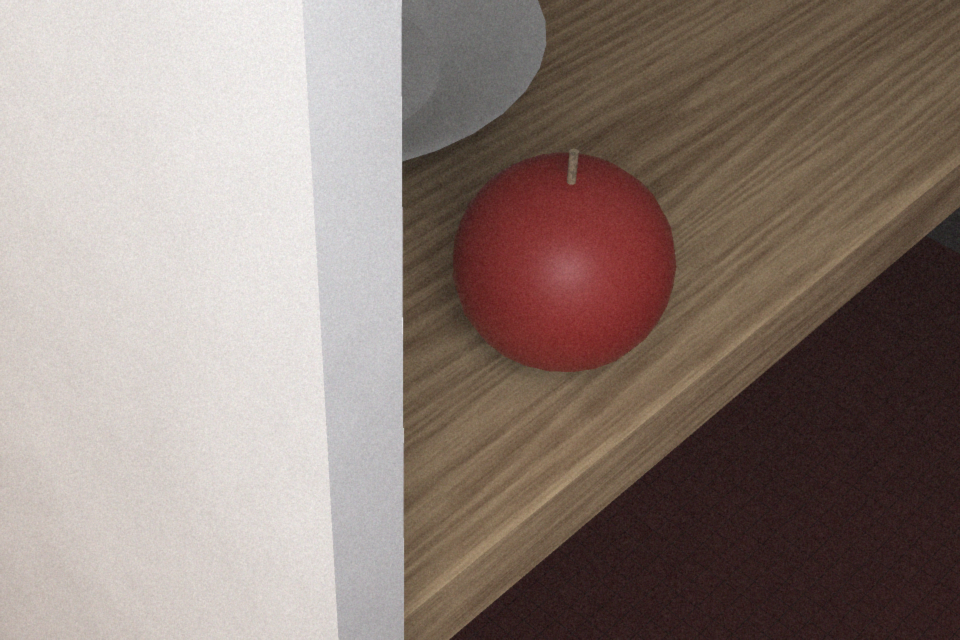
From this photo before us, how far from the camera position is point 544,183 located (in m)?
0.405

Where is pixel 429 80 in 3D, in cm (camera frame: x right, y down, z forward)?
(-1.8, -8.4, 53.1)

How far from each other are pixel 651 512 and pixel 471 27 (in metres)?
0.969

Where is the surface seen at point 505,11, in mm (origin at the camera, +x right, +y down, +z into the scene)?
(9, -111, 541)

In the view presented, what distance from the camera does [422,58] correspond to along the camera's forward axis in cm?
54.0

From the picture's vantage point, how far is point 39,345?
374 millimetres

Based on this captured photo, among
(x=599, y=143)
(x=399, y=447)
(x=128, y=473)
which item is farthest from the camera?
(x=599, y=143)

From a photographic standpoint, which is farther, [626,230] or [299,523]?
[626,230]

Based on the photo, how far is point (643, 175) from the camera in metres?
0.502

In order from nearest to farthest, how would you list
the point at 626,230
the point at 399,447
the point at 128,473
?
the point at 399,447 → the point at 128,473 → the point at 626,230

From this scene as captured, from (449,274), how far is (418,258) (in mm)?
12

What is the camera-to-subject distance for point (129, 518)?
0.391 m

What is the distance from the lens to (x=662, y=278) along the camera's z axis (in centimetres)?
40.8

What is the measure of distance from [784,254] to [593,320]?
10.2 cm

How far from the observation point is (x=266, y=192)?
0.255 meters

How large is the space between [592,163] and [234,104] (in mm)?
181

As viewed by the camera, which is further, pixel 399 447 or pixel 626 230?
pixel 626 230

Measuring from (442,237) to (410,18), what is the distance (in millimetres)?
120

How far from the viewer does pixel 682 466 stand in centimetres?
149.7

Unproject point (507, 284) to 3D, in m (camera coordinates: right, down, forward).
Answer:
(0.007, -0.009, 0.399)

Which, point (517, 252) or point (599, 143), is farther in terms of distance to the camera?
point (599, 143)

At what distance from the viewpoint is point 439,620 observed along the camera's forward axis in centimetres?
38.9
